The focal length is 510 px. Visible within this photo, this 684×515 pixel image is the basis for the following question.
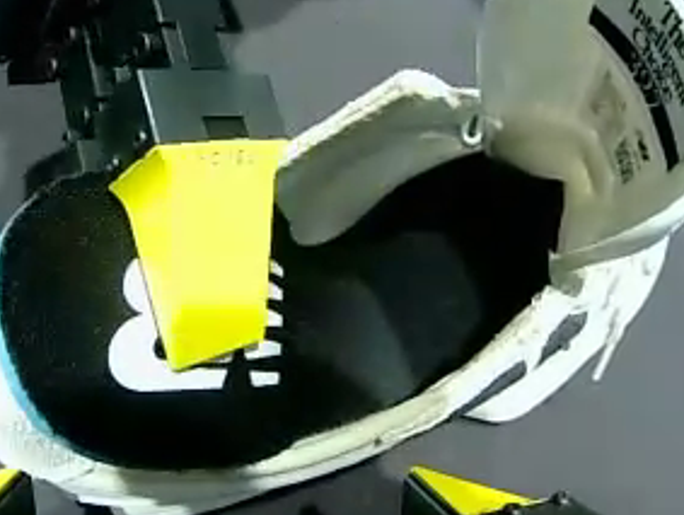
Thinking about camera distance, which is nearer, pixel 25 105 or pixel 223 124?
pixel 223 124

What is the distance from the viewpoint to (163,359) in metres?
0.09

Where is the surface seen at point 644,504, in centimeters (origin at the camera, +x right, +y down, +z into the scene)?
(15.7, 11.4, 20.0)

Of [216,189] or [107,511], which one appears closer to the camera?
[216,189]

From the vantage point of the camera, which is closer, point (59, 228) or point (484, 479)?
point (59, 228)

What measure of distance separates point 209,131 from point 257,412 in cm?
5.4

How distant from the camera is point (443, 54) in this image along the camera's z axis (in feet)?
0.97

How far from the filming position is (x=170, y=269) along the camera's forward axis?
0.08 m

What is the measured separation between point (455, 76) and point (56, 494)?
0.30 m

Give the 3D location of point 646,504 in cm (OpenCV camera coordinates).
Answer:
(15.8, 11.5, 20.0)

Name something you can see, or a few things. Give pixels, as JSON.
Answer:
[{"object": "black insole", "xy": [380, 298]}]

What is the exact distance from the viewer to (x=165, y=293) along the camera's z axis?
82mm

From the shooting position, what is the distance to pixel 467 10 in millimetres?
327

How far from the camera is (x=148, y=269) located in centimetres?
8.3

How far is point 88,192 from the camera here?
0.265ft

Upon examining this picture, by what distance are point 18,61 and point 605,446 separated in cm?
27.8

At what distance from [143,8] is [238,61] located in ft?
0.65

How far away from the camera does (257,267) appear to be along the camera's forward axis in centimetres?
8.8
